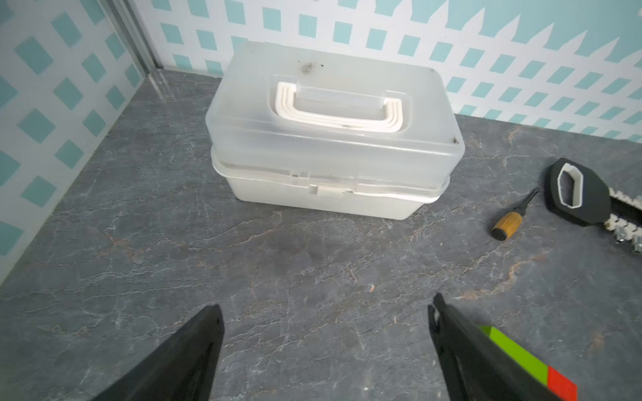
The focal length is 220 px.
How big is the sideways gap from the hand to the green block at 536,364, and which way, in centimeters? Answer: Right by 21.7cm
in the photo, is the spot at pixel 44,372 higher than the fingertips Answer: No
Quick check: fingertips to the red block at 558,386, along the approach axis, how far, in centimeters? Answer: Approx. 5.4cm
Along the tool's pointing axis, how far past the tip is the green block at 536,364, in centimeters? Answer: Approx. 6.8cm
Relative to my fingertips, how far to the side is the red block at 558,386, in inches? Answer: Right by 9.1in
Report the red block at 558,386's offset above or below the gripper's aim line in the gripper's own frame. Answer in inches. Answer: Down by 6.7in
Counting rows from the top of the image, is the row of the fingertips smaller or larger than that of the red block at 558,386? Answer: Smaller
